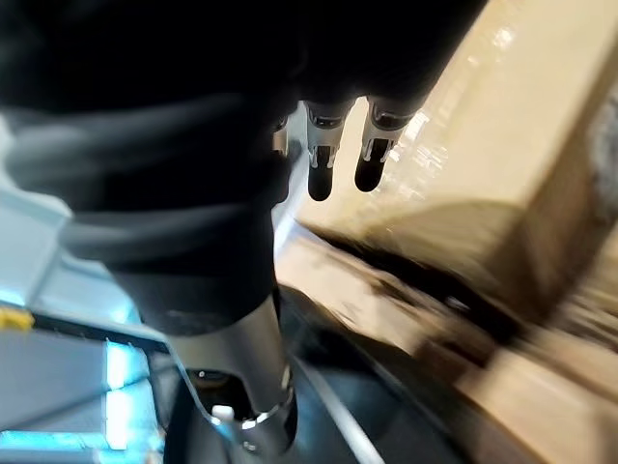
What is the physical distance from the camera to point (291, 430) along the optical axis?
12.3cm

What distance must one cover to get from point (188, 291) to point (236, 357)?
0.033 metres

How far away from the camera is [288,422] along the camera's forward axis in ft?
0.392

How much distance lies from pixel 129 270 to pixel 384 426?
97 millimetres

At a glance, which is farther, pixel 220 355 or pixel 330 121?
pixel 330 121

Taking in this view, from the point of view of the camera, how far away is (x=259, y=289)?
0.290 ft

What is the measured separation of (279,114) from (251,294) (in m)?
0.051

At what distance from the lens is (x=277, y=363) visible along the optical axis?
0.112 meters

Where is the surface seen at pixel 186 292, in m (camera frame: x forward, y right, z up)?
(0.077, -0.030, -0.013)

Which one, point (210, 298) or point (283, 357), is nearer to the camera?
point (210, 298)

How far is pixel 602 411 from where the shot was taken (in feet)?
0.498

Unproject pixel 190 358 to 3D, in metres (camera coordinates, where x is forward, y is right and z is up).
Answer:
(0.095, -0.036, -0.037)

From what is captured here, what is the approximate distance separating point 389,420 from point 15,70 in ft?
0.430

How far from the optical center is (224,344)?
0.092 metres

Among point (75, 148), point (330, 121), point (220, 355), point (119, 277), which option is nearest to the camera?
point (75, 148)

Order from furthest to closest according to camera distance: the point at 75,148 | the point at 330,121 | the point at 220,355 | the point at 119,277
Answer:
the point at 330,121 → the point at 220,355 → the point at 119,277 → the point at 75,148

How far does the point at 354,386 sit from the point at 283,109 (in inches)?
4.25

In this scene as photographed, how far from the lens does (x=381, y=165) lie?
0.147 metres

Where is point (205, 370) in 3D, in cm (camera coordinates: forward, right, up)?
(9.9, -3.3, -4.3)

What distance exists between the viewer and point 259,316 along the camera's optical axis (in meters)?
0.094

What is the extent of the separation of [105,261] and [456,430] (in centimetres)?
12.2

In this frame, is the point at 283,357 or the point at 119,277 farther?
the point at 283,357

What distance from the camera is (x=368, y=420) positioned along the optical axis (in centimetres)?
10.6
